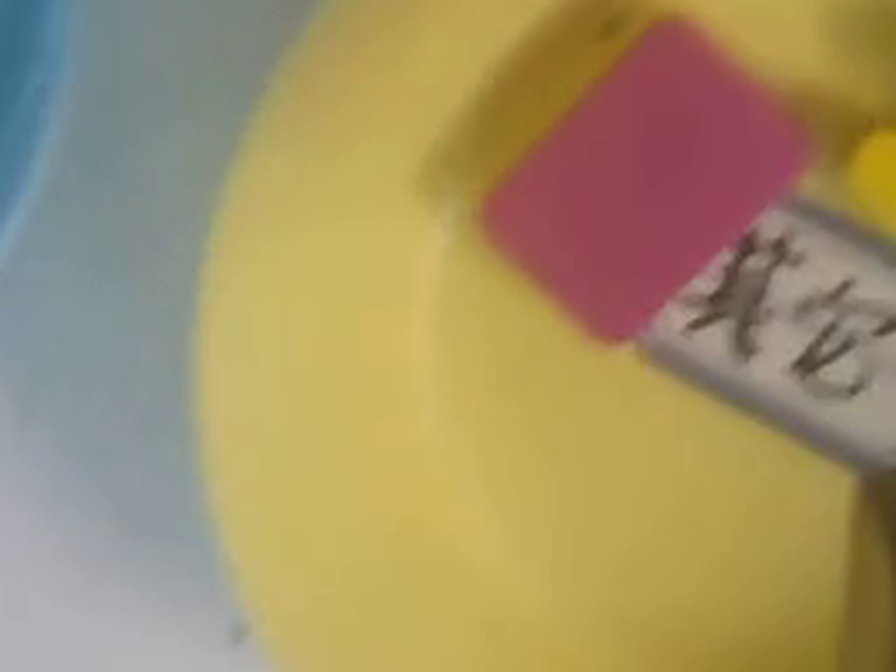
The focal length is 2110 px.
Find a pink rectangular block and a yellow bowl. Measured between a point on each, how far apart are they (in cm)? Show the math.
Pink rectangular block: at (673, 152), depth: about 22.4 cm
Yellow bowl: at (540, 579), depth: about 24.4 cm
Gap in the image plane: about 5.1 cm
Depth gap = 24.4 - 22.4 = 2.0 cm
Distance = sqrt(gap in the image plane^2 + depth gap^2) = sqrt(5.1^2 + 2.0^2) = 5.5 cm
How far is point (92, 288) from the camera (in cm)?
25.3
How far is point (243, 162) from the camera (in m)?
0.195
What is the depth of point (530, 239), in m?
0.227
